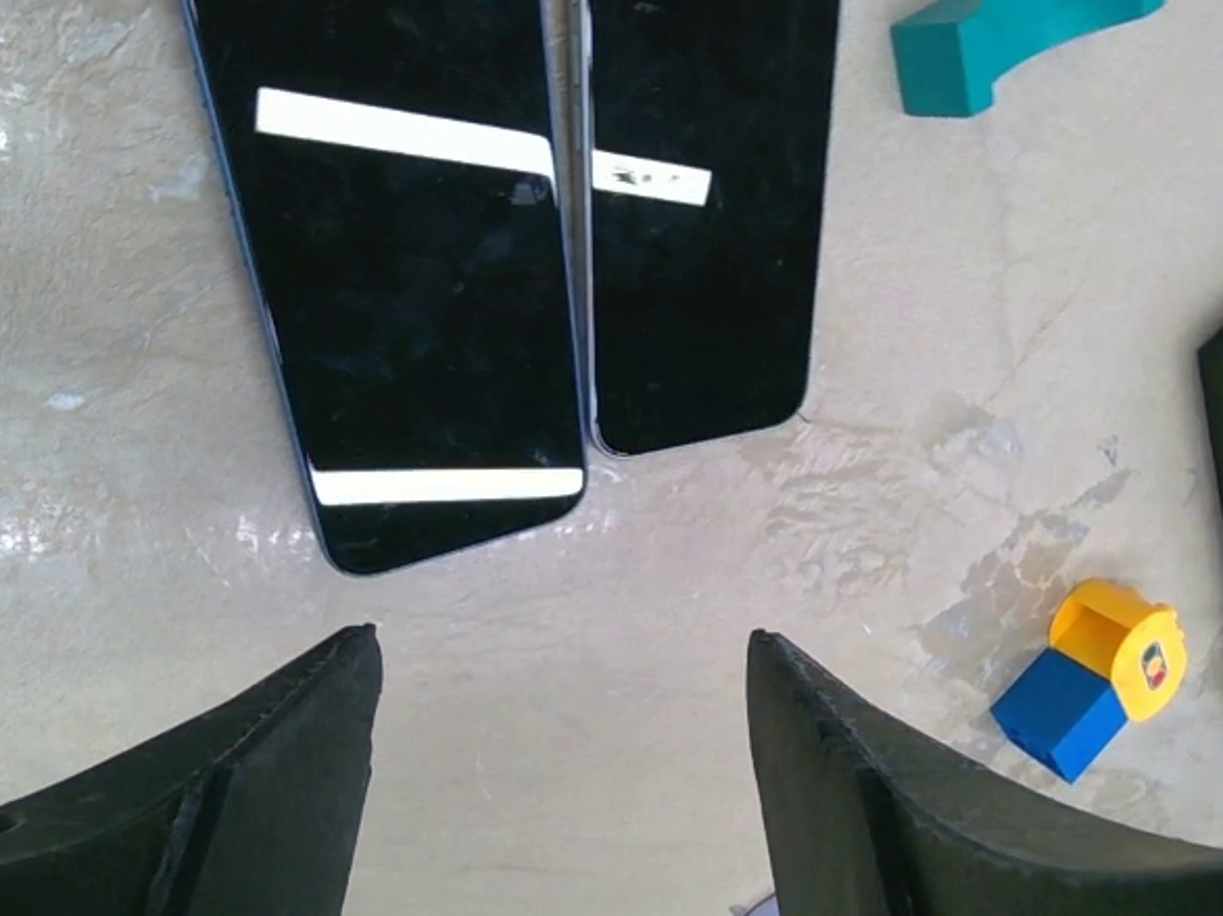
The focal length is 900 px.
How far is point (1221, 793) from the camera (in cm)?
54.1
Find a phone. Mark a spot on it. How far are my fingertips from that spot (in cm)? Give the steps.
Where the fingertips would meet: at (562, 645), depth ~ 14.8 cm
Phone: at (372, 88), depth ~ 18.2 cm
Forward = object depth - fingertip depth = 18.2 - 14.8 = 3.4 cm
Right of the fingertips ~ -4.1 cm
Down from the fingertips ~ -10.8 cm
Distance = sqrt(forward**2 + right**2 + down**2) = sqrt(3.4**2 + (-4.1)**2 + (-10.8)**2) = 12.0 cm
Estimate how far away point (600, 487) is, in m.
0.252
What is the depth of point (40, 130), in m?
0.166
